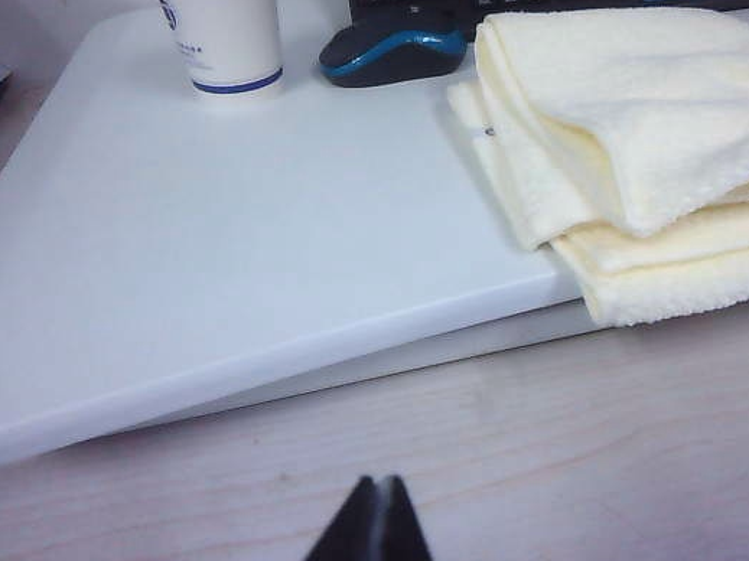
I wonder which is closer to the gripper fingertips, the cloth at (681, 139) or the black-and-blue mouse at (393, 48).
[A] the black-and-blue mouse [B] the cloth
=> B
